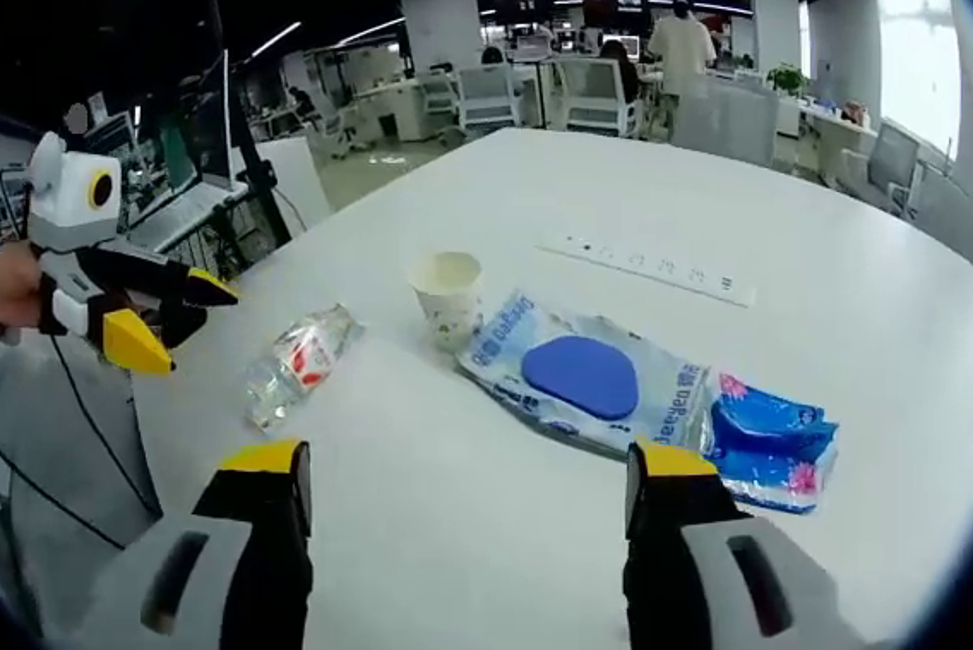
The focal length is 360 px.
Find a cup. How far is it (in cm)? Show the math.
Position in the image: (444, 278)
Opposite edges: (444, 252), (448, 350)
Span in pixels = √((448 - 444)² + (350 - 252)²) = 98 px
Real span ≈ 9.8 cm
Distance = focal length · real span / span in pixels = 360 · 9.8 / 98 = 36.0 cm
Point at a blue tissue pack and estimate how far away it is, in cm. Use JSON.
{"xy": [581, 376], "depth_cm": 29.5}
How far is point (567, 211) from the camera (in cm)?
56.5
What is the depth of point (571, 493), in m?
0.23
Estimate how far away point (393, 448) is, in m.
0.28
